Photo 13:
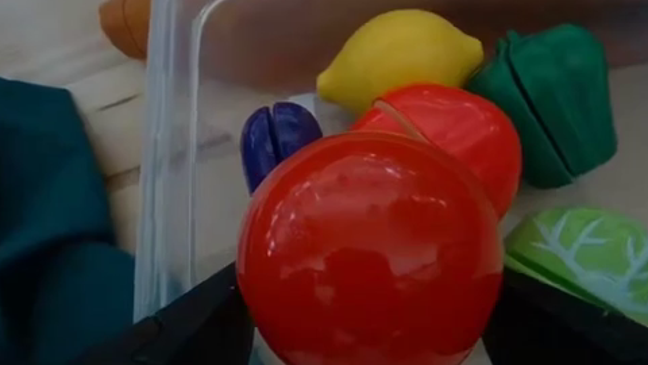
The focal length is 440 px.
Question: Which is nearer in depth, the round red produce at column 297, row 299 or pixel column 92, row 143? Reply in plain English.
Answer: Of the round red produce at column 297, row 299 and pixel column 92, row 143, the shallower in depth is the round red produce at column 297, row 299.

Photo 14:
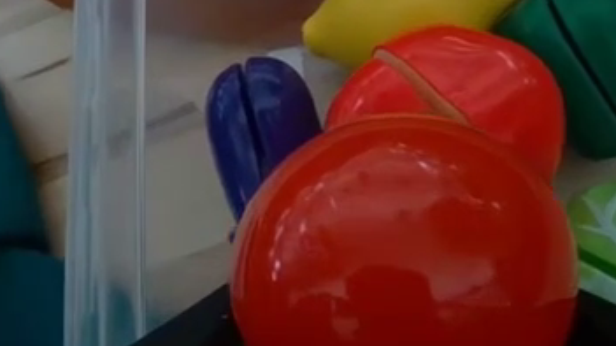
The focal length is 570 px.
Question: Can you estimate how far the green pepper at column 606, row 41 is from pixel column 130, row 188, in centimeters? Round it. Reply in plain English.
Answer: A straight line from pixel column 130, row 188 to the green pepper at column 606, row 41 would be 15 centimeters long.

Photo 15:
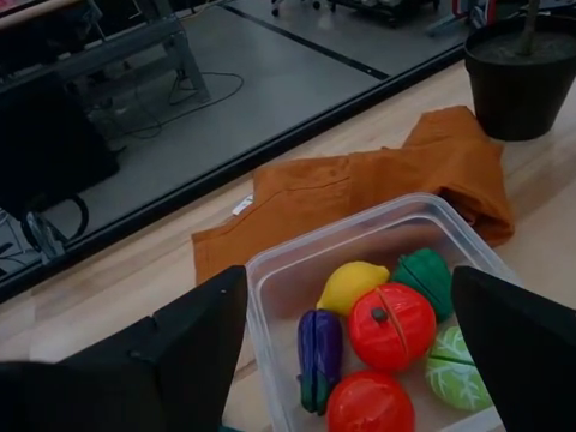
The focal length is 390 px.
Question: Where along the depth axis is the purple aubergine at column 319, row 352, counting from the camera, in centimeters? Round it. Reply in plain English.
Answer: The depth of the purple aubergine at column 319, row 352 is 27 centimeters.

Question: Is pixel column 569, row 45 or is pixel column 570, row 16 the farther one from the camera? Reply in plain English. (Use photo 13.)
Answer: Out of pixel column 569, row 45 and pixel column 570, row 16, the one further from the camera is pixel column 570, row 16.

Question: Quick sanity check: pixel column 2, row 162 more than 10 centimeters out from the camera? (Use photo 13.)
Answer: Yes

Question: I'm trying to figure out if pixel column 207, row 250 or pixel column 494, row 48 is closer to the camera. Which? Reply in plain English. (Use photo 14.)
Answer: Between pixel column 207, row 250 and pixel column 494, row 48, the one more in the foreground is pixel column 494, row 48.

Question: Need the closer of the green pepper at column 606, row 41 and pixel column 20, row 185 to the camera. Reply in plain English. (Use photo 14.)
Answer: For the green pepper at column 606, row 41 versus pixel column 20, row 185, closer to the camera is the green pepper at column 606, row 41.

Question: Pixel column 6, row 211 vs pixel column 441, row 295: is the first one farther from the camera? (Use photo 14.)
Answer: Yes

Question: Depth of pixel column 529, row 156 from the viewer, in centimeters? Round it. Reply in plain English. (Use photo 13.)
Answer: The estimated depth of pixel column 529, row 156 from the camera is 15 centimeters.

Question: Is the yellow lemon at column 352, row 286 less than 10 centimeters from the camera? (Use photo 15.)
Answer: No

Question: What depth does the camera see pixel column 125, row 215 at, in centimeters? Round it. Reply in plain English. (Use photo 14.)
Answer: Along the camera's viewing axis, pixel column 125, row 215 is 20 centimeters out.

